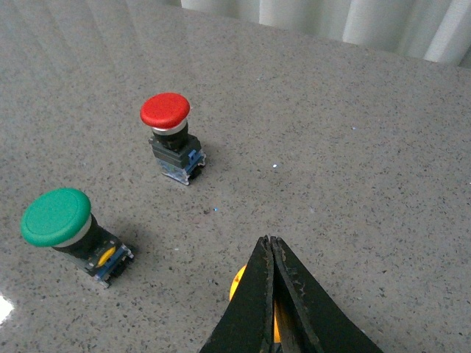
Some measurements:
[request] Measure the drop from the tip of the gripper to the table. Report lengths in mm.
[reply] 123 mm.
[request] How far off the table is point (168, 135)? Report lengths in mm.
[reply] 61 mm.
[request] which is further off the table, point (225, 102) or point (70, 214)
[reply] Point (70, 214).
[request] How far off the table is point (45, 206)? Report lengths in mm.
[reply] 77 mm.
